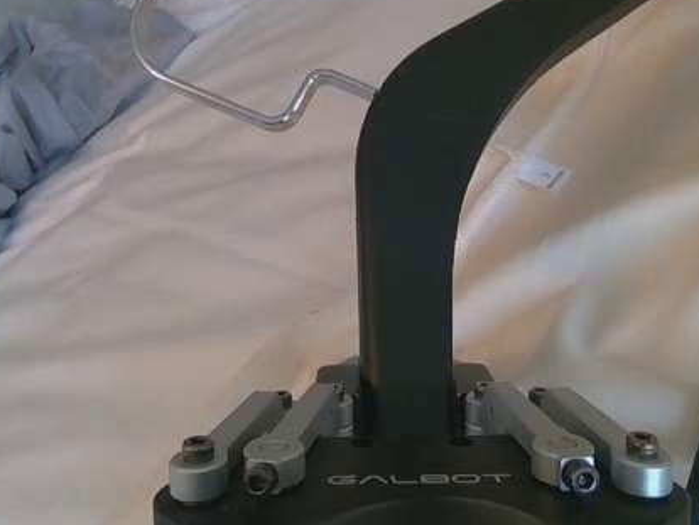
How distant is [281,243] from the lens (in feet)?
1.243

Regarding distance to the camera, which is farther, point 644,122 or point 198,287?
point 198,287

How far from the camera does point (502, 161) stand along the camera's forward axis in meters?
0.290

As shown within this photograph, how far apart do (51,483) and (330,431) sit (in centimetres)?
24.2

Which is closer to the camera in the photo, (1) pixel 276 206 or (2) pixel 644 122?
(2) pixel 644 122

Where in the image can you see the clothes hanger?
(495, 32)

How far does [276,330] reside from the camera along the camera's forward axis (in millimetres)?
333

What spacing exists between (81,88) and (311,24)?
30.5cm

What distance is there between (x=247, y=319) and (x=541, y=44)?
0.216m

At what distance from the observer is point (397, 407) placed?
18.6 centimetres

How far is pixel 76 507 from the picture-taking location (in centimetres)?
32.2

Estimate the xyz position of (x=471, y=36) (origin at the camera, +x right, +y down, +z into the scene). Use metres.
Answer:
(0.034, -0.063, 0.183)

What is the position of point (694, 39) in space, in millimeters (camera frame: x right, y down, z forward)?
(155, -100, 289)

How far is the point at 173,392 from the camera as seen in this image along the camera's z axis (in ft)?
1.114

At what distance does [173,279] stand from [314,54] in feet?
0.750

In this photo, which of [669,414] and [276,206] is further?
[276,206]

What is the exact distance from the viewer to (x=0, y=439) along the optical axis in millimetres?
392

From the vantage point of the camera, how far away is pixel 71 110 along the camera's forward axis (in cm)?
72.2
